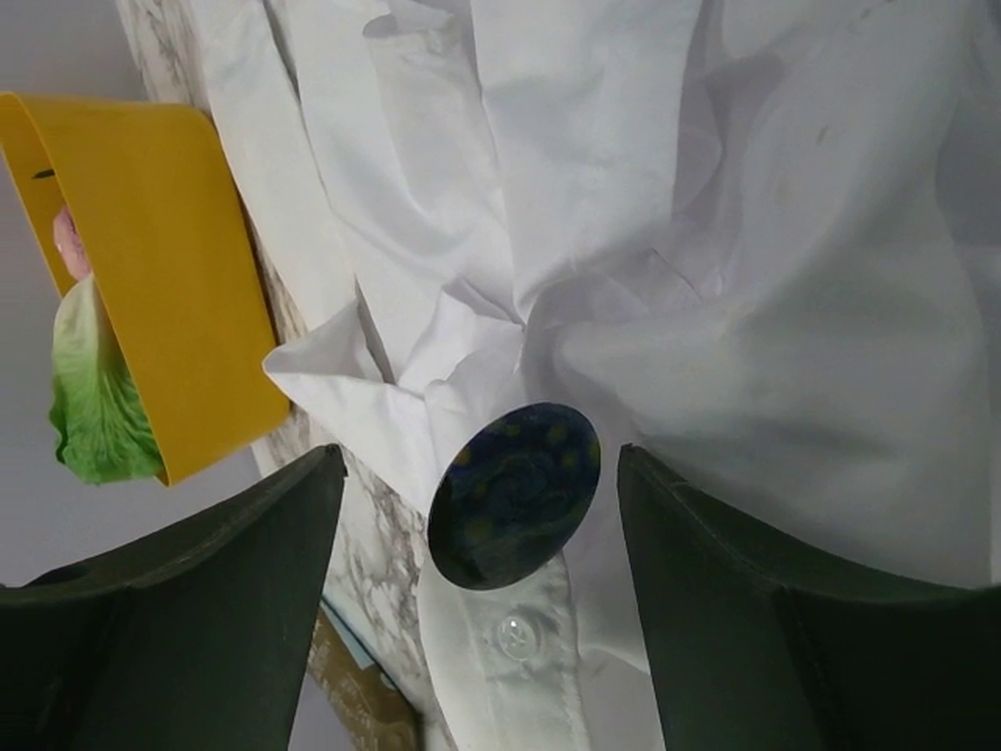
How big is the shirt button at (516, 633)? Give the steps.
Actual size ≈ 1.2 cm
Edge pixels: (507, 614), (529, 658)
Size in the image = √((529 − 507)² + (658 − 614)²) = 49 px
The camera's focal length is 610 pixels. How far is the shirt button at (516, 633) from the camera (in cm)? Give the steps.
Depth = focal length × actual size / size in the image = 610 × 1.2 / 49 = 14.9 cm
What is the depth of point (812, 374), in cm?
10.3
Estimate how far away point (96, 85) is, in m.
0.54
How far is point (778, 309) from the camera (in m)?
0.11
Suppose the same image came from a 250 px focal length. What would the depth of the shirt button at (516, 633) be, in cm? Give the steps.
Depth = focal length × actual size / size in the image = 250 × 1.2 / 49 = 6.1 cm
